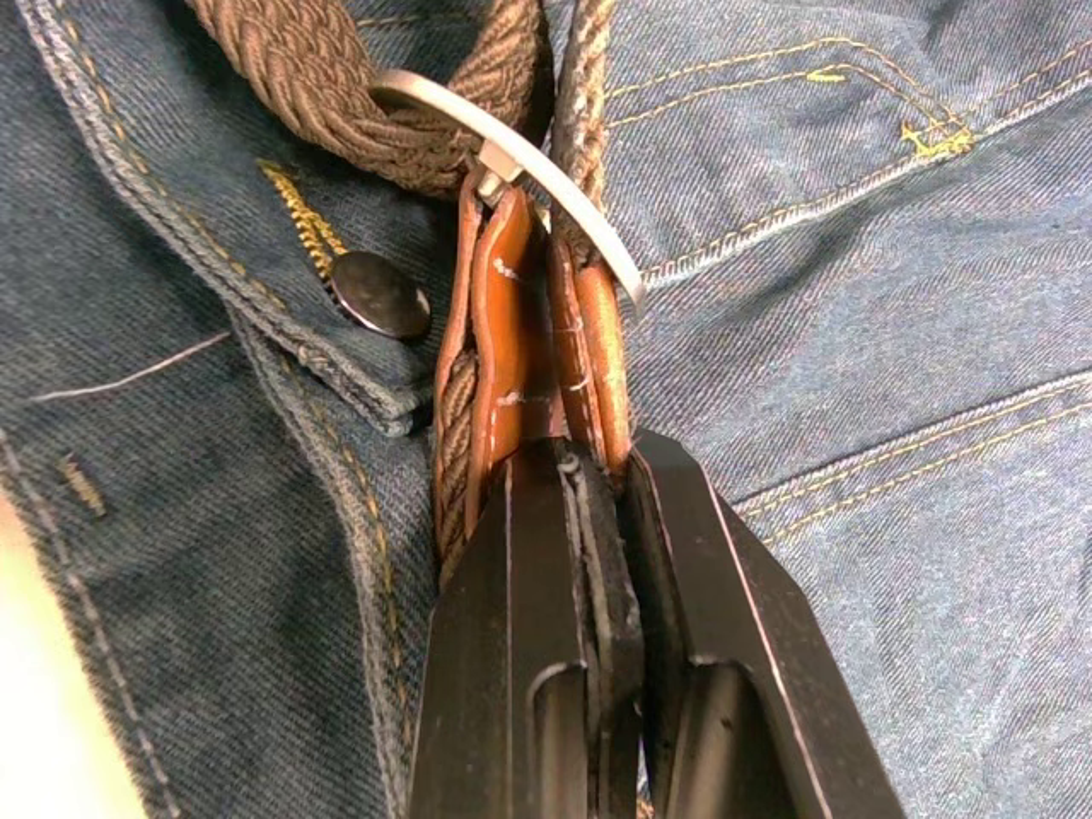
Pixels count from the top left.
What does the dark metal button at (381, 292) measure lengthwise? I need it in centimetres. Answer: around 1.6 cm
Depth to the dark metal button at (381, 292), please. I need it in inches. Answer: Estimated at 3.7 in.
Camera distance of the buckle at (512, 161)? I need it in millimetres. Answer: The buckle at (512, 161) sits about 82 mm away.
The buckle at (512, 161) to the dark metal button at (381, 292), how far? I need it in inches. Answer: Best guess: 1.0 in.
